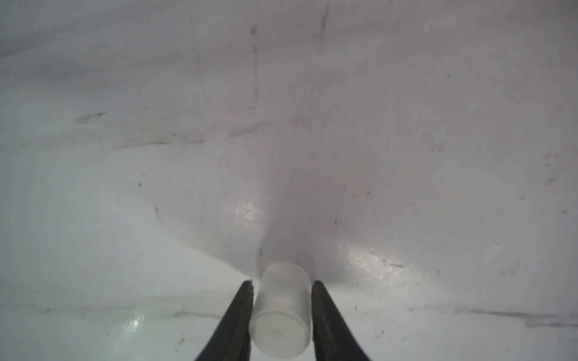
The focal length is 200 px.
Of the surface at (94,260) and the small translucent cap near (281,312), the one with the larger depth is the surface at (94,260).
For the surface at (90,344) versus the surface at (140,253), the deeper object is the surface at (90,344).
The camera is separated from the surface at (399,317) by 9.8cm.
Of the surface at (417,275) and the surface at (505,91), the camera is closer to the surface at (505,91).
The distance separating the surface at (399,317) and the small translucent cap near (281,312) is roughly 6.2cm.
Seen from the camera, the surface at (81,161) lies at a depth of 9.7cm.
